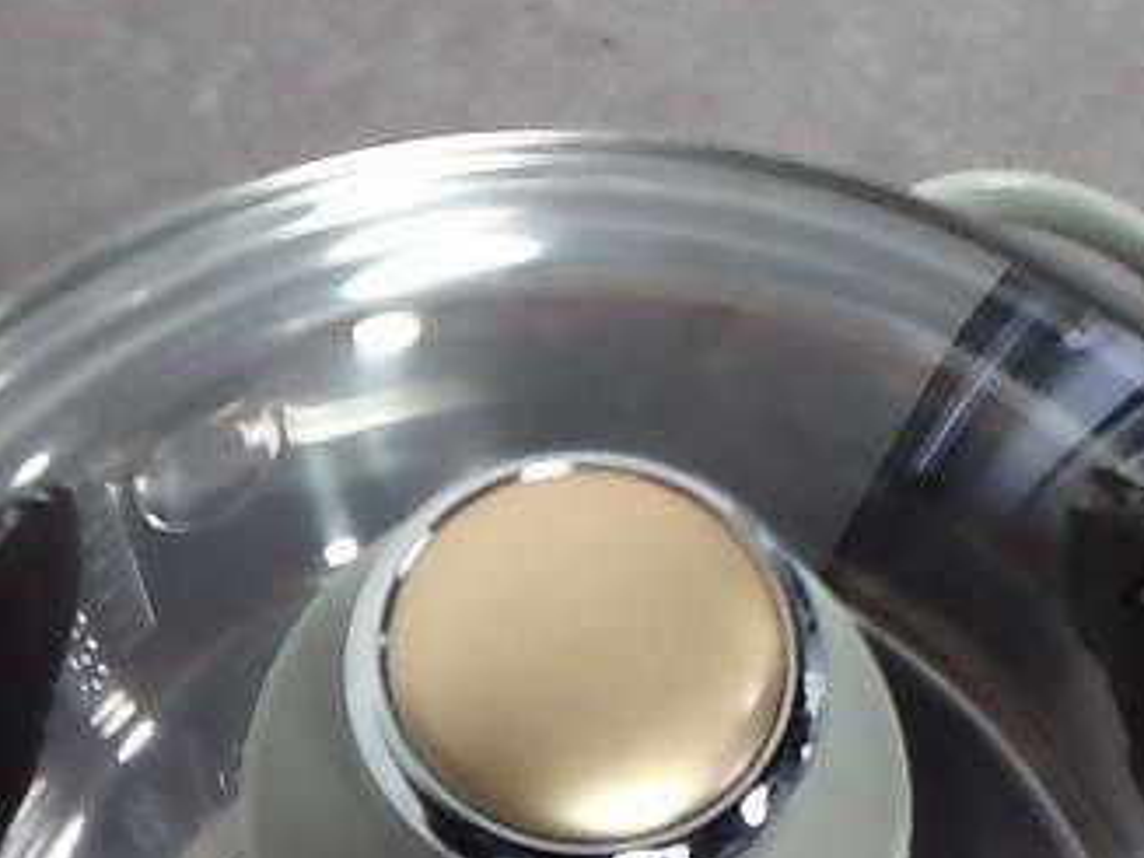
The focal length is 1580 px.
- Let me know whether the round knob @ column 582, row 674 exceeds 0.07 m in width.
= no
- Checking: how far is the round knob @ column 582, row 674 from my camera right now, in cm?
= 15
